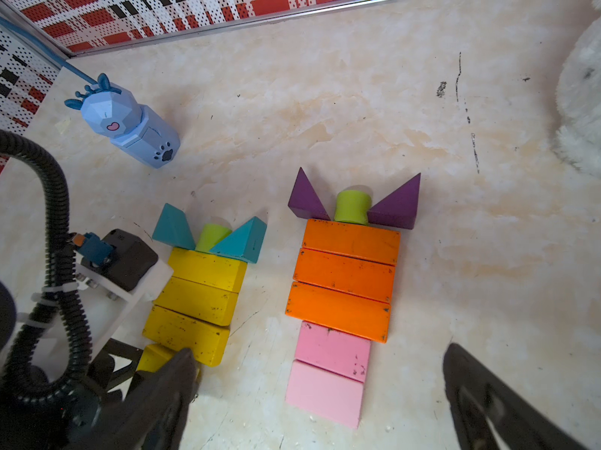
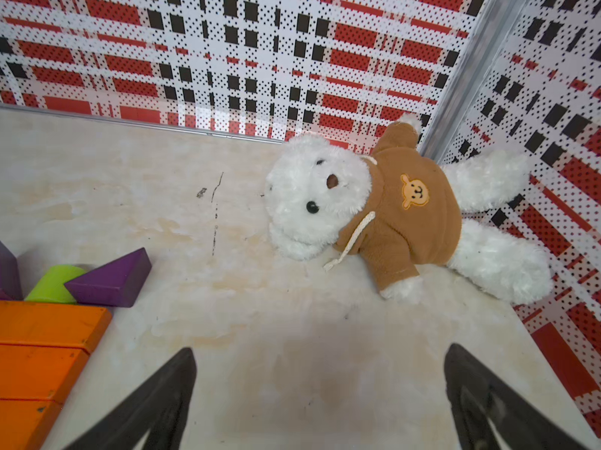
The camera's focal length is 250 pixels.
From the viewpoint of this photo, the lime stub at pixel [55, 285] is 217 millimeters away.
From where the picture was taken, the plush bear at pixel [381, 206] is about 262 millimeters away.
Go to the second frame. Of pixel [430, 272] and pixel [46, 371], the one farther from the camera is pixel [430, 272].
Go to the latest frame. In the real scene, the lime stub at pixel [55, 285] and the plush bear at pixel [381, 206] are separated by 294 millimeters, point to point.
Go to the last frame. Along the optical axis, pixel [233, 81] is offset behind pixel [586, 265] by 195 millimeters.
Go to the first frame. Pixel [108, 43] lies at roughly 568 millimeters from the camera.
